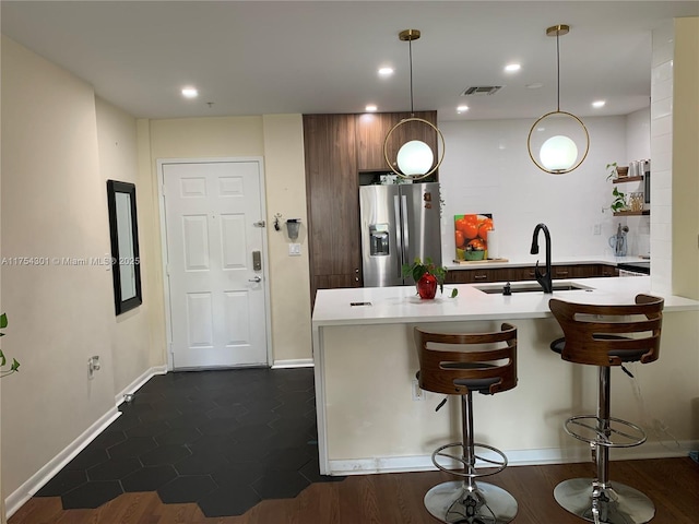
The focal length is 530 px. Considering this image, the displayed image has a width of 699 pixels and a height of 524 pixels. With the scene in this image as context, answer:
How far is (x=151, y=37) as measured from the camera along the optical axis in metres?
3.11

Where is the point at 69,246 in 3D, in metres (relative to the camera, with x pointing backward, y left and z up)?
(-3.60, 1.90, 0.11)

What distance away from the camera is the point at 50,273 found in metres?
3.34

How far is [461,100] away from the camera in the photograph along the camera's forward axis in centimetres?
505

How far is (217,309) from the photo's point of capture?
5488 millimetres

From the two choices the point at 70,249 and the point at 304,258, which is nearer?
the point at 70,249

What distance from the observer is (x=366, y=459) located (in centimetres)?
316

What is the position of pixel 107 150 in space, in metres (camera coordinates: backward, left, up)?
(-4.54, 2.07, 0.96)

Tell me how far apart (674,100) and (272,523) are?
3.35 metres

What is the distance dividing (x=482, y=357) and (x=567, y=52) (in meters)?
2.44

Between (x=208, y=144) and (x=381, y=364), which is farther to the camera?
(x=208, y=144)

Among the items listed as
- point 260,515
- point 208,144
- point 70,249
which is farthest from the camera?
point 208,144

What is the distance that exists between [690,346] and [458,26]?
238 cm

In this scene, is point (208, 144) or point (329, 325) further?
point (208, 144)

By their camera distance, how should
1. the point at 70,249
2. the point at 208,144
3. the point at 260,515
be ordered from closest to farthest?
the point at 260,515 → the point at 70,249 → the point at 208,144

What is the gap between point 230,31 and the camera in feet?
10.0

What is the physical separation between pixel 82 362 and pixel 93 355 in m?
0.17

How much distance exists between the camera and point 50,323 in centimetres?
332

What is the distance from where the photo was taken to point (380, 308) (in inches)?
126

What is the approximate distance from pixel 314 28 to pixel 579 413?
278cm

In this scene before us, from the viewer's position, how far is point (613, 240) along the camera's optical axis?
20.1 ft

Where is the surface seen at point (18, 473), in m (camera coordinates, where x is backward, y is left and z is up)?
(-2.92, 1.82, -1.16)

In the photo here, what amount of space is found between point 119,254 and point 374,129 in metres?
2.70
